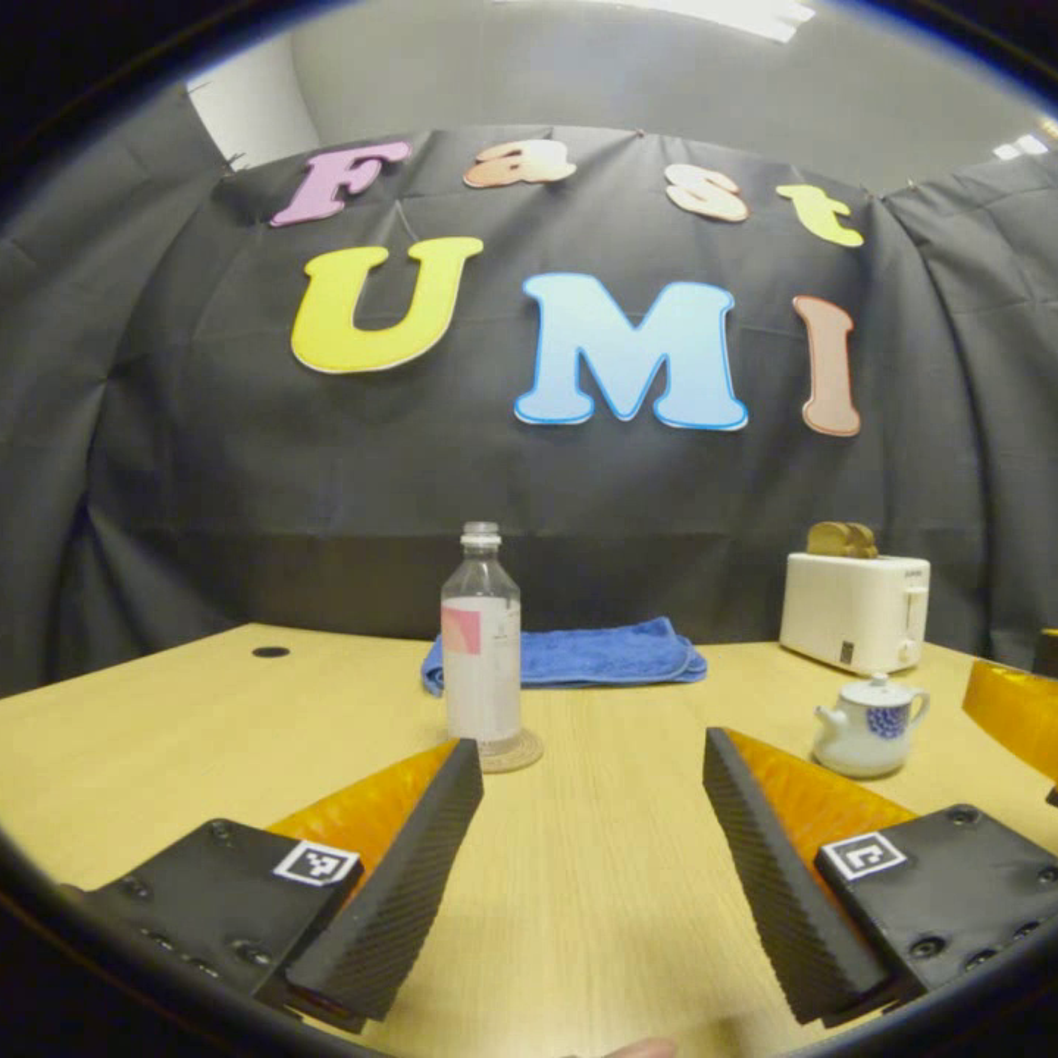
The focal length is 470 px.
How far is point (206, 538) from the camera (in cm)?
66.7
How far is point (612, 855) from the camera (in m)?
0.222
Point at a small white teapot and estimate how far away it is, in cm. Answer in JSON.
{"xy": [861, 747], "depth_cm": 27.0}
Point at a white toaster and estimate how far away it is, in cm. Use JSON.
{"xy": [854, 612], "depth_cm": 53.2}
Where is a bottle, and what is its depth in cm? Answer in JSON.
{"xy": [476, 592], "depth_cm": 34.9}
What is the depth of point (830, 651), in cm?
56.7
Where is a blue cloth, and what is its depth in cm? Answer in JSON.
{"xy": [626, 656], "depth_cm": 58.6}
